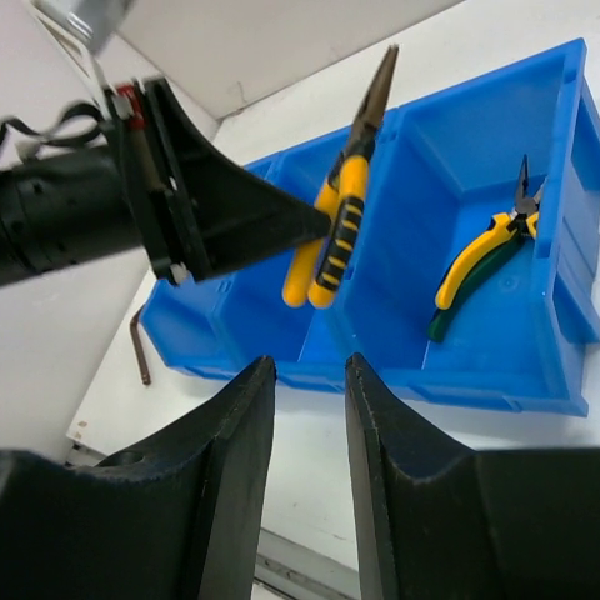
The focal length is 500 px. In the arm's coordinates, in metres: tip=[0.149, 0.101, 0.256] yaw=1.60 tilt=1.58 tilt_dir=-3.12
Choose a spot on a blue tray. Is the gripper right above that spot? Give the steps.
Blue tray: at (453, 146)
Going straight down, the gripper lands at: (575, 536)
Gap right in the picture ≈ 0.018 m (measured parallel to the ground, though from here the point appears left of the landing spot)
Gap up in the picture ≈ 0.304 m
Picture right, in the arm's axes = (cos(yaw), sin(yaw)) = (cos(1.60), sin(1.60)) = (-0.029, 1.000)
Picture up, in the arm's axes = (-sin(yaw), cos(yaw)) = (-1.000, -0.029)
Move = gap right × picture right + gap up × picture up = 0.018 × (-0.029, 1.000) + 0.304 × (-1.000, -0.029) = (-0.305, 0.009) m
Target = tip + move = (0.149, 0.101) + (-0.305, 0.009) = (-0.156, 0.110) m
Length of the move = √((-0.305)² + 0.009²) = 0.305 m
Lined up (within 0.02 m)? 0.305 ≥ 0.02, so no
